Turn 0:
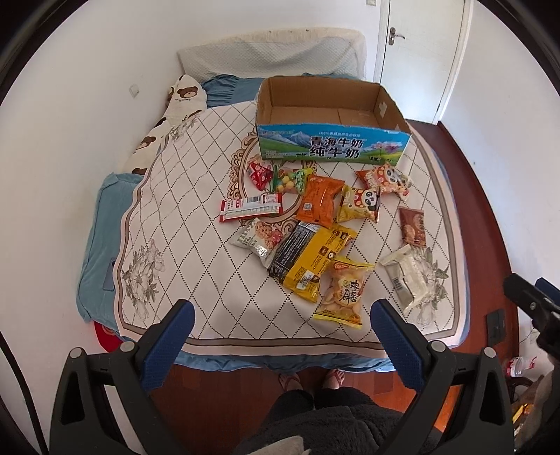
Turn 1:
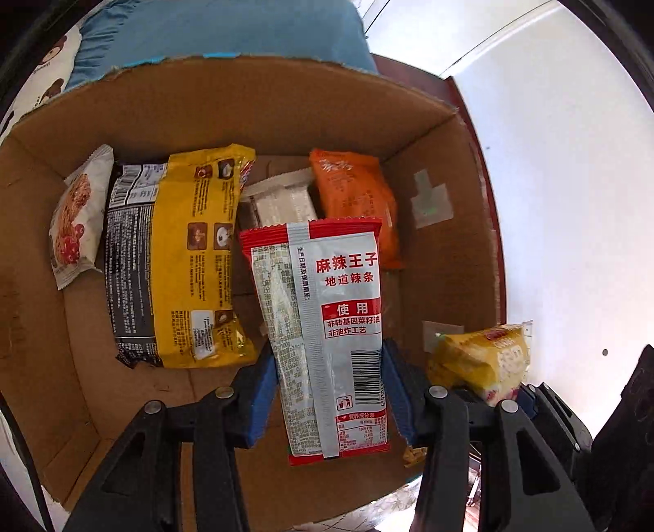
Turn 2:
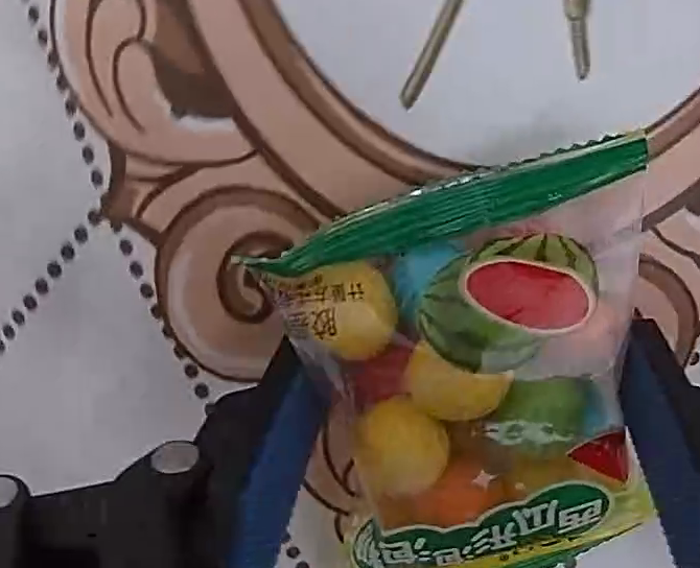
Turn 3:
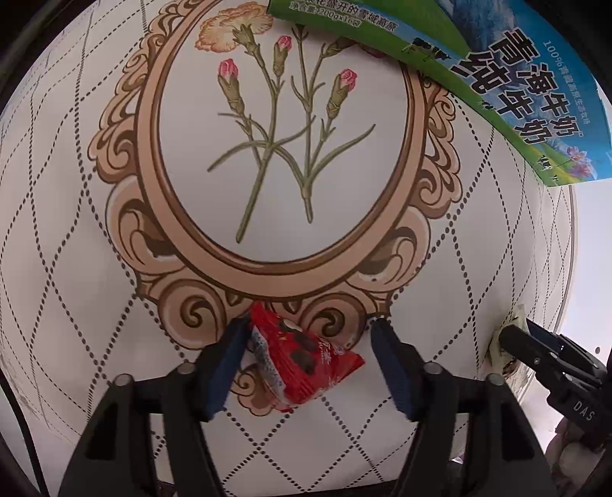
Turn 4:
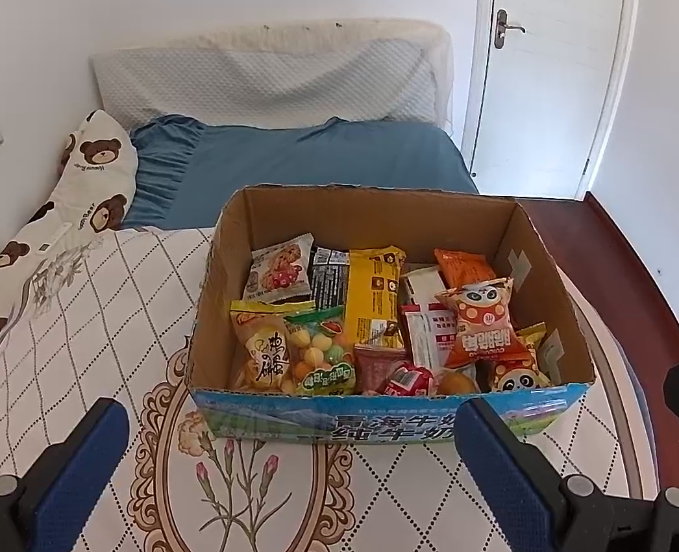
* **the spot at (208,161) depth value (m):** 1.35
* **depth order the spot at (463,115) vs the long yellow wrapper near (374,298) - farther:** spot at (463,115)
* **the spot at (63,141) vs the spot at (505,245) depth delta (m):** 0.73
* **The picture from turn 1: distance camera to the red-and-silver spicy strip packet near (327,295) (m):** 0.09
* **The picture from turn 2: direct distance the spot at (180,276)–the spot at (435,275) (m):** 0.05
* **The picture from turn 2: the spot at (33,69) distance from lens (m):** 0.12
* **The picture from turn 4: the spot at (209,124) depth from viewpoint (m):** 1.55
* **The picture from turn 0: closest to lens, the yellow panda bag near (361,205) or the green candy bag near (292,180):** yellow panda bag
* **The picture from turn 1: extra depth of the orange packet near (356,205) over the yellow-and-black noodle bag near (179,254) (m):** 0.05
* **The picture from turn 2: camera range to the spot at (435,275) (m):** 0.10
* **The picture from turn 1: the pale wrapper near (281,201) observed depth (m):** 0.16
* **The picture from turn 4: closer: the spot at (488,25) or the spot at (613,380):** spot at (613,380)
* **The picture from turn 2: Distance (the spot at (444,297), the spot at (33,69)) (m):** 0.09
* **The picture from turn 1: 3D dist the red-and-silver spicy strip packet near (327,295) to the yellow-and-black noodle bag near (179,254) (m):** 0.10
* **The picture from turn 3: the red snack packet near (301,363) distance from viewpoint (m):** 0.09
